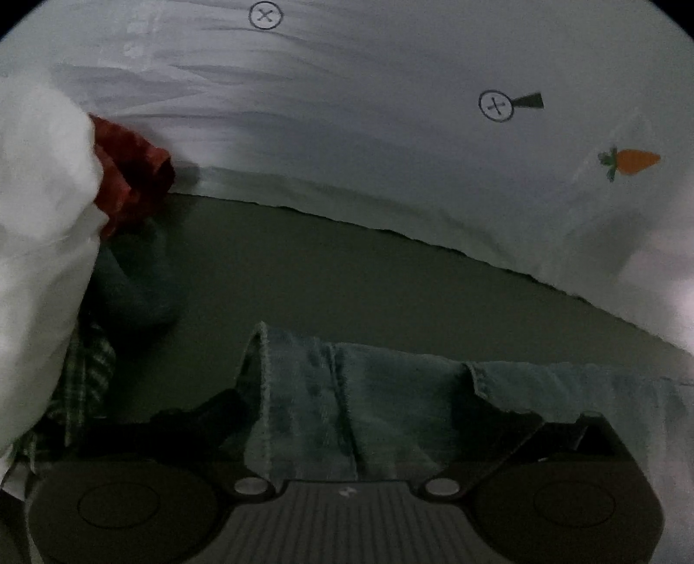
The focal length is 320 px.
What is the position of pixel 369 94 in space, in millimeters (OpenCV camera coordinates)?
(13, -151, 186)

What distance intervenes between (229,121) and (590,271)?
0.341m

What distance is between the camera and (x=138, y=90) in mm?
191

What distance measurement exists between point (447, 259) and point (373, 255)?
6.5cm

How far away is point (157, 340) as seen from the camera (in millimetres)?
180

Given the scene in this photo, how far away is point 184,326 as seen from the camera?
192 millimetres

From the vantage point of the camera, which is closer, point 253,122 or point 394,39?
point 394,39

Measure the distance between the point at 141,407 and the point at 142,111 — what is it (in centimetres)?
25.7

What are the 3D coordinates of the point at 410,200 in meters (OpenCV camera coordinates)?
(0.046, -0.089, 0.239)

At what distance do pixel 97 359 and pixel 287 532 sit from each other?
157mm

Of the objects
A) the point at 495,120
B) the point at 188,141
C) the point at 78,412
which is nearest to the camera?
the point at 78,412

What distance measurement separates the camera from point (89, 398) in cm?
12.9

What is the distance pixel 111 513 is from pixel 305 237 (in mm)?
239

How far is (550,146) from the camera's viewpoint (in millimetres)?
176

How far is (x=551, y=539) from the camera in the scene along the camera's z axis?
0.128 ft

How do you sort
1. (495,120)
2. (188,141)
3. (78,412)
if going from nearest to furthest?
(78,412) < (495,120) < (188,141)

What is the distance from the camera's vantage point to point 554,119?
0.161m

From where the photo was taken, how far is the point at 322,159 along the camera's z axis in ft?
0.755

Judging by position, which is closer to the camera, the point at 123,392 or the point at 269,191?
the point at 123,392

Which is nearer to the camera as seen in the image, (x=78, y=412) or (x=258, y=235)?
(x=78, y=412)

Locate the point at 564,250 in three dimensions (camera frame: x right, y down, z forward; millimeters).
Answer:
(183, -55, 233)

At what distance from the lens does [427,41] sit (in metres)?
0.148

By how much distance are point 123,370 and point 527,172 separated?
0.303m
